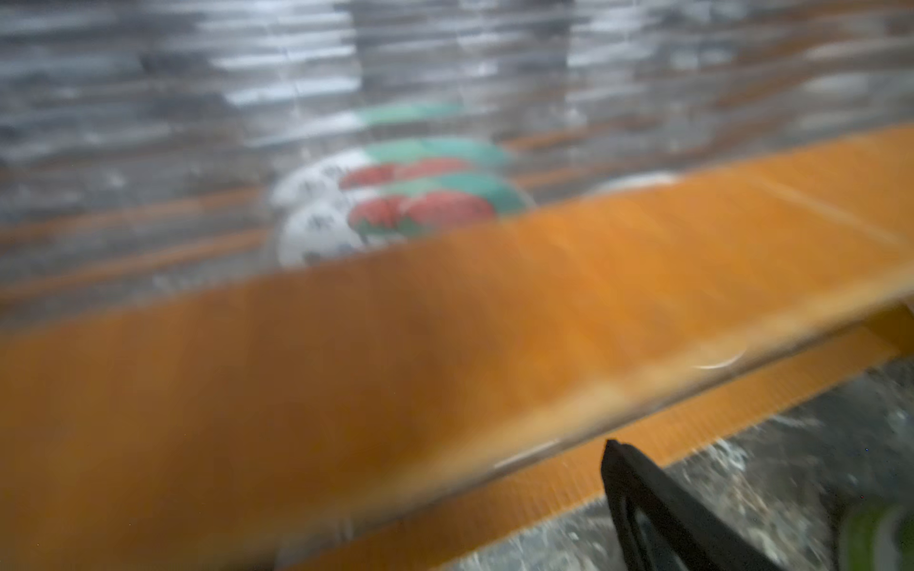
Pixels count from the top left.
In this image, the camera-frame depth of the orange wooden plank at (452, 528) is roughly 5.3 inches.
